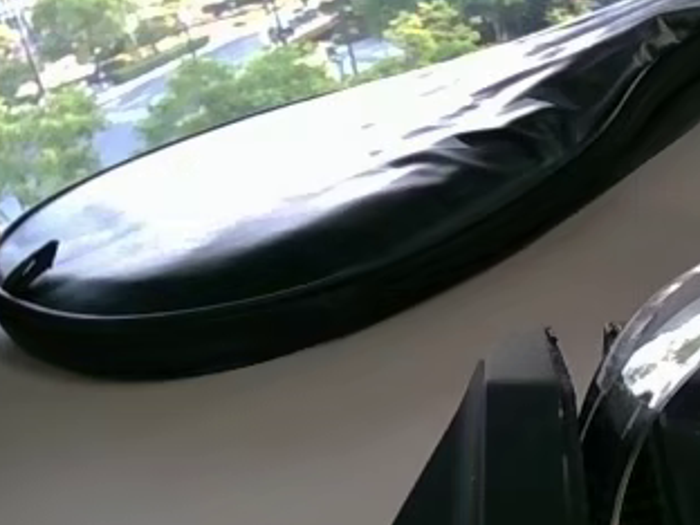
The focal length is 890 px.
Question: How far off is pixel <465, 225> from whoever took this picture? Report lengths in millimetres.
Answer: It's 305 mm away.

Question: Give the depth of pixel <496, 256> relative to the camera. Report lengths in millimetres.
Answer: 306 mm, roughly.

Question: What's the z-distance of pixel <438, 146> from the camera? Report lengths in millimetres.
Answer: Roughly 340 mm.

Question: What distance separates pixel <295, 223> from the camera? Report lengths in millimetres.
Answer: 310 mm.

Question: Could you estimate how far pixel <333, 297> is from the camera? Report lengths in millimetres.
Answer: About 286 mm.

